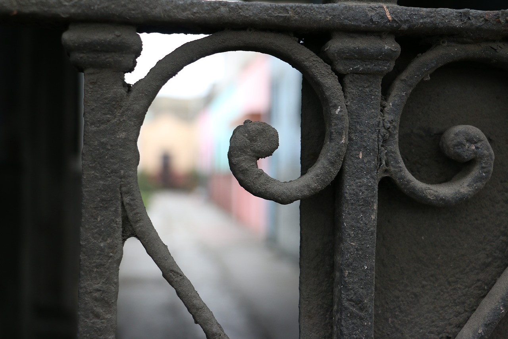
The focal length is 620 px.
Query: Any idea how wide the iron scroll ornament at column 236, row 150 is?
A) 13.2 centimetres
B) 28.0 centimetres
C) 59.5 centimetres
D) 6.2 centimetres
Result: A
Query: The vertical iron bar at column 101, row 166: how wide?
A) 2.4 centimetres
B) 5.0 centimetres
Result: A
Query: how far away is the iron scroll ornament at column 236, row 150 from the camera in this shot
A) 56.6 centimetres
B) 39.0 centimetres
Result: B
